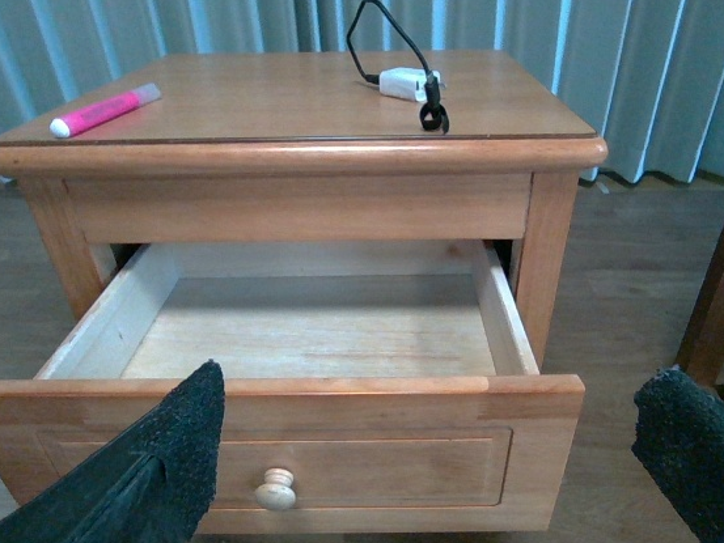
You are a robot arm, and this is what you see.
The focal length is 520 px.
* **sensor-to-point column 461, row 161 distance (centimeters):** 38.0
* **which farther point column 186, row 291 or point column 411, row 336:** point column 186, row 291
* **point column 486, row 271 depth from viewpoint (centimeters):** 48.3
